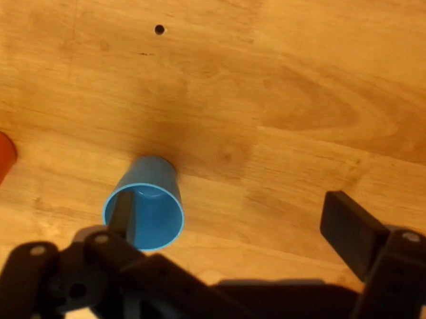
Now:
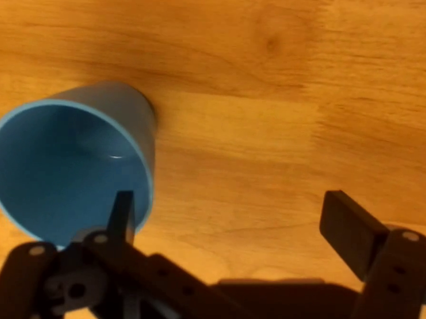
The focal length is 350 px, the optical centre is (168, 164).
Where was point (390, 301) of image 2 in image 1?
on the gripper
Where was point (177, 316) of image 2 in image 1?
on the gripper
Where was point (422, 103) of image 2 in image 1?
[296, 194]
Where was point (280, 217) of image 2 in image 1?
[221, 242]
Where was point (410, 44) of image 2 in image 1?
[291, 168]
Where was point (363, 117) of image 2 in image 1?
[268, 197]
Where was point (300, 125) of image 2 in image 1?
[236, 197]
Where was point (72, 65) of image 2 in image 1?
[119, 151]
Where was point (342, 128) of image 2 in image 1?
[257, 201]
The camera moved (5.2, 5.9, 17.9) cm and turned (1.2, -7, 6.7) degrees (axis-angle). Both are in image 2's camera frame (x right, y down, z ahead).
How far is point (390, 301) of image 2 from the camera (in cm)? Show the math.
Match in image 1: it moves with the camera, so can't triangulate
Depth by eye ≈ 7.8 cm
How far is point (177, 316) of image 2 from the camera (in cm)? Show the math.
Match in image 1: it moves with the camera, so can't triangulate
Depth by eye ≈ 7.8 cm
